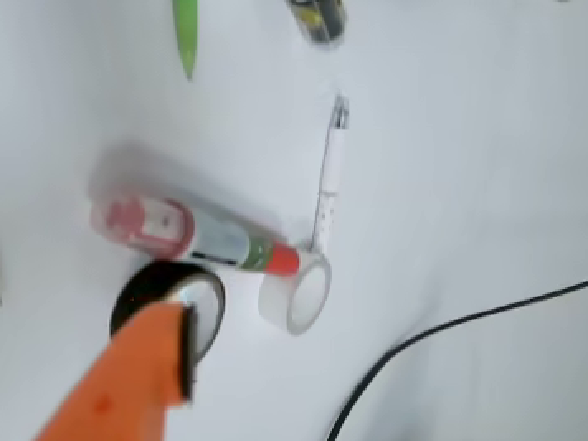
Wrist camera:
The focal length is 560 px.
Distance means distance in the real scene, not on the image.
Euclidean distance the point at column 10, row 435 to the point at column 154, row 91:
128mm.
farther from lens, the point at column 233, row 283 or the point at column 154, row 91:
The point at column 233, row 283.
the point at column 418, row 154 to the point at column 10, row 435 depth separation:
237mm.
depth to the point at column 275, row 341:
334mm.
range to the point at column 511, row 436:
946mm.
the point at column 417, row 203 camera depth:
462mm.
